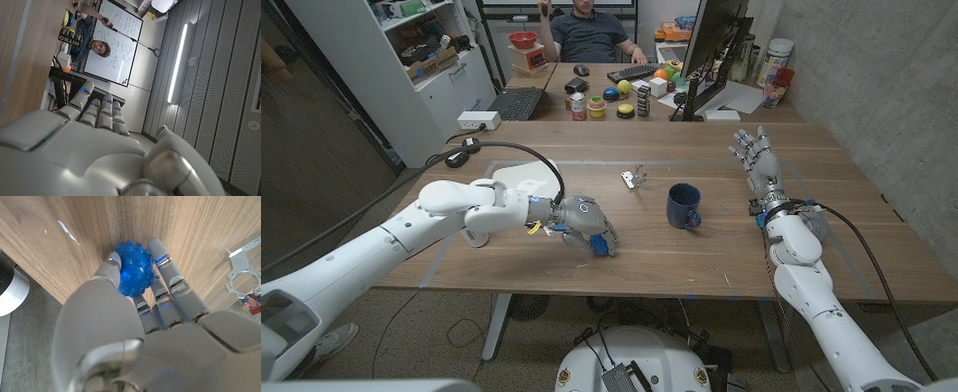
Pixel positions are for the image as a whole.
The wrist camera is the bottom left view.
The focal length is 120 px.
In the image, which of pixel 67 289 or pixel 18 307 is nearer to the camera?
pixel 67 289

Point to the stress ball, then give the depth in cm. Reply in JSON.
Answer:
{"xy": [135, 275], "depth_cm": 13.0}

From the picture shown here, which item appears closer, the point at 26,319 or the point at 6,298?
the point at 6,298

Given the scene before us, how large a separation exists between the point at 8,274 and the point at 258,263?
73.8 centimetres

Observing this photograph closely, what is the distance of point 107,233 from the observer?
5.49 inches

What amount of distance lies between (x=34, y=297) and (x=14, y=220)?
139.4cm

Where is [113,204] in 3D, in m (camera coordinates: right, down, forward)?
(-0.017, -0.079, 0.120)

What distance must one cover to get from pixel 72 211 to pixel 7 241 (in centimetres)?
6.6

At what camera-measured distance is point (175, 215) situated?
155 mm

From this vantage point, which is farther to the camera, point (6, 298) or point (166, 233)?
point (6, 298)

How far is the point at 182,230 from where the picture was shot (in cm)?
17.6

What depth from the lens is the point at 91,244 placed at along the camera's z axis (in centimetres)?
14.1

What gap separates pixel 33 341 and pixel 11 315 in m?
0.386

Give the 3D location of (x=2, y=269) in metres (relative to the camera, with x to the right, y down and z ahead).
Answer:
(-0.366, -0.064, 0.328)

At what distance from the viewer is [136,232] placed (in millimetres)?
151

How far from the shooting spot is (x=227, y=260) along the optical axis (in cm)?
26.9

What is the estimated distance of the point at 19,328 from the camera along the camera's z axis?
40.10 inches

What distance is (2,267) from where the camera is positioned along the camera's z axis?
330 millimetres
